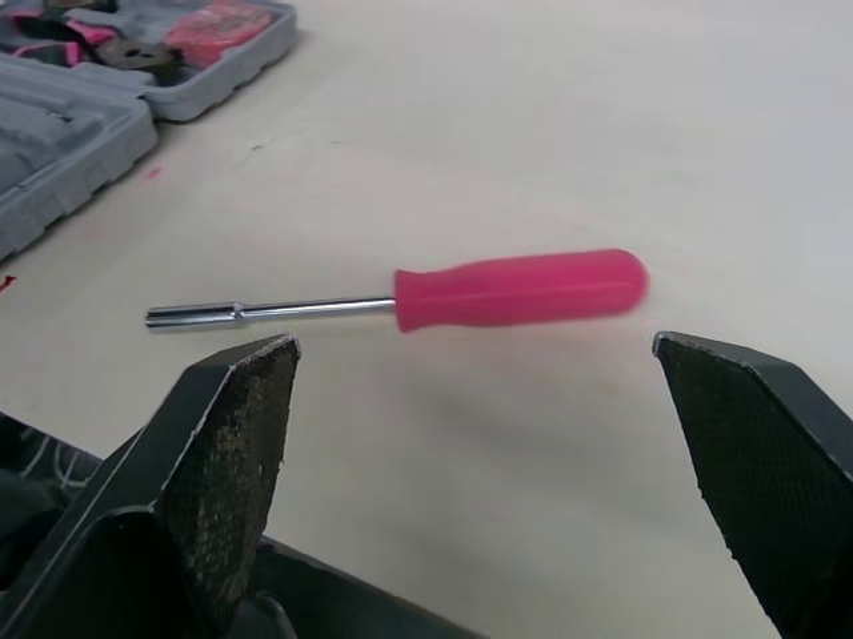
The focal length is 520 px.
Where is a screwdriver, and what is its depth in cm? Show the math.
Location: (531, 289)
Endpoints: (145, 323), (646, 279)
Size in the image = sqrt((646 - 145)^2 + (323 - 279)^2) = 503 px
Real size ≈ 17.6 cm
Distance = focal length * real size / size in the image = 520 * 17.6 / 503 = 18.2 cm
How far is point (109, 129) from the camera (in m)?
0.241
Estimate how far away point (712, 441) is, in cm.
8.2
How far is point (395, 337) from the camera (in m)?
0.176
